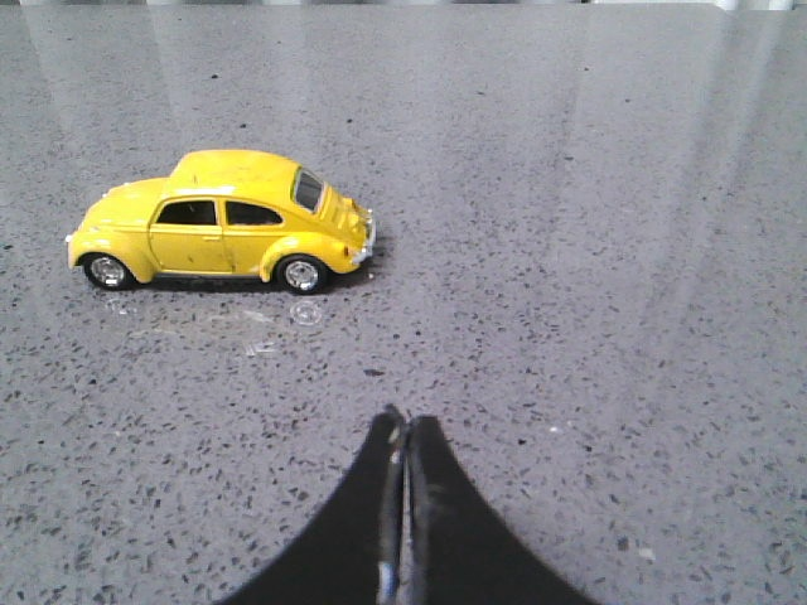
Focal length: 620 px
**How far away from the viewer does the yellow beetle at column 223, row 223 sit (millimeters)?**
I'd say 216mm.

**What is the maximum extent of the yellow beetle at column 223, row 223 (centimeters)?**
10.8cm end to end.

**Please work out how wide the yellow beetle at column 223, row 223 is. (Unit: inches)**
1.9in or so.

